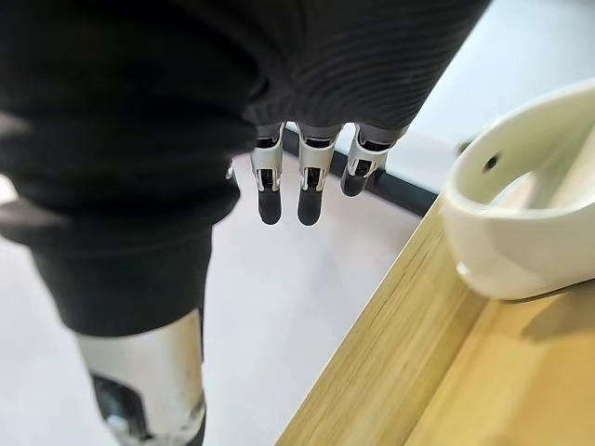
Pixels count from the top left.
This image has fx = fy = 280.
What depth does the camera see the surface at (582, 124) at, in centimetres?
12.4 centimeters.

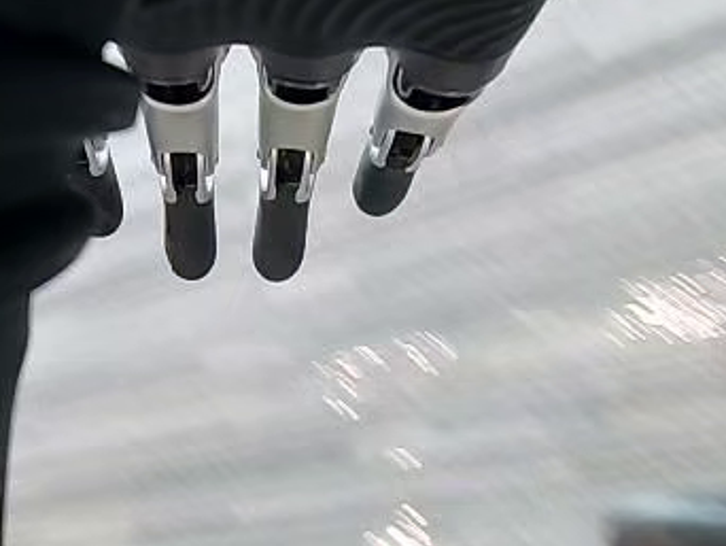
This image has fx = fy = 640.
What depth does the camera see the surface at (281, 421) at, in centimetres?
65.6 centimeters.

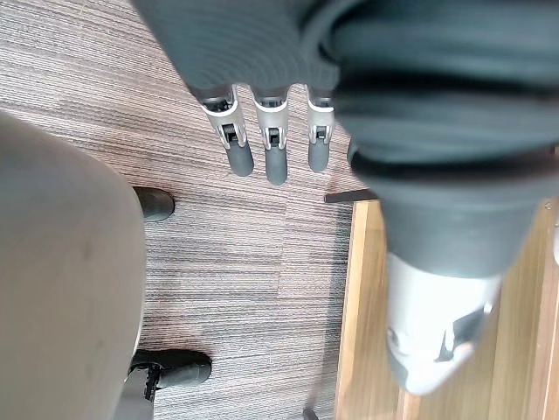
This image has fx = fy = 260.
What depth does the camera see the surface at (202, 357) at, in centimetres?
53.7 centimeters.

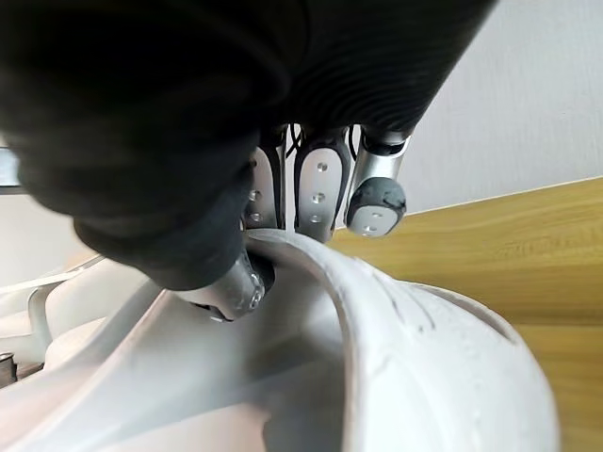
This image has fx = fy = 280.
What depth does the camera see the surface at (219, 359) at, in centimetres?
12.5 centimeters.

